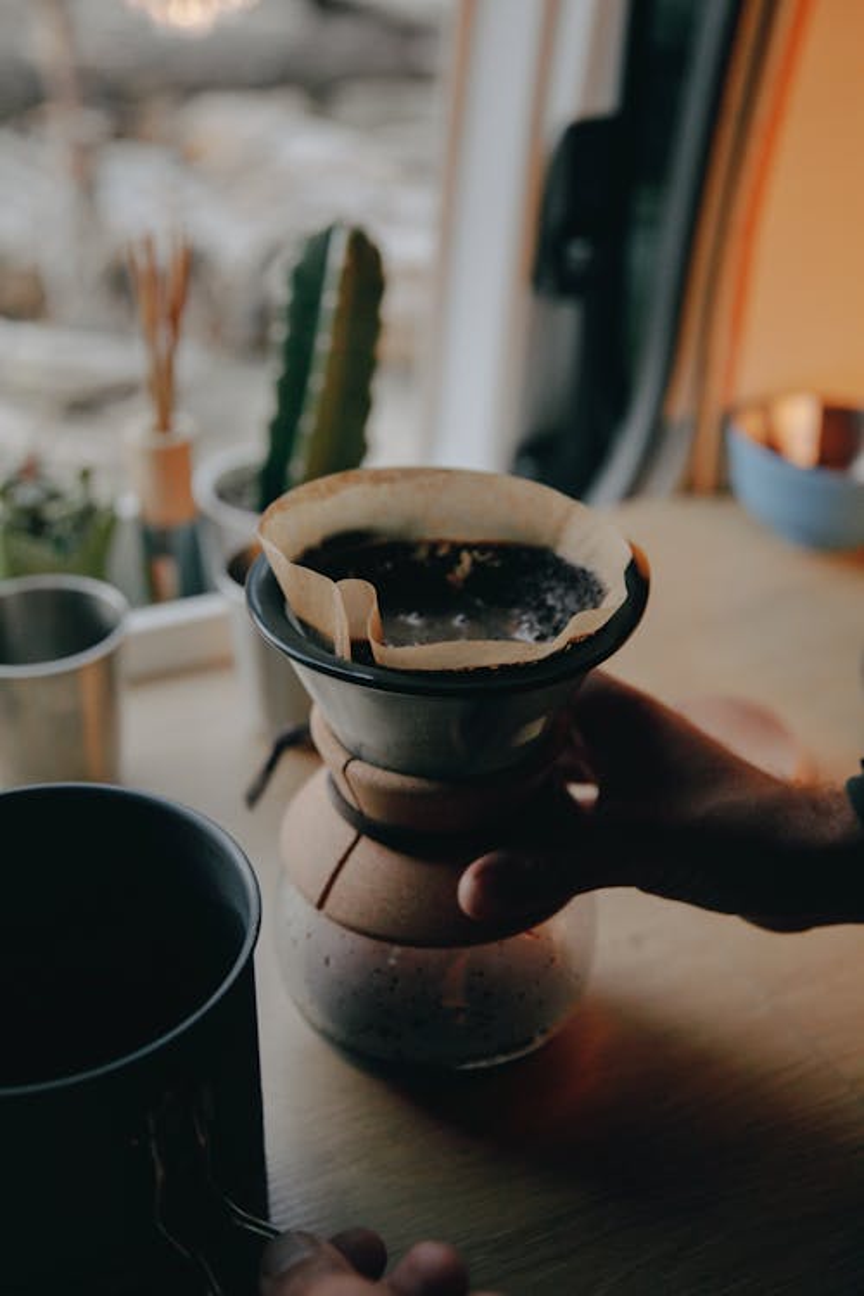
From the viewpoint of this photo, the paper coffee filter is 58.8 centimeters away.
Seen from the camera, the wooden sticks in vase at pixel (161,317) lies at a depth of 78.5 centimeters.
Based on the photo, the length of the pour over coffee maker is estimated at 19.9 centimeters.
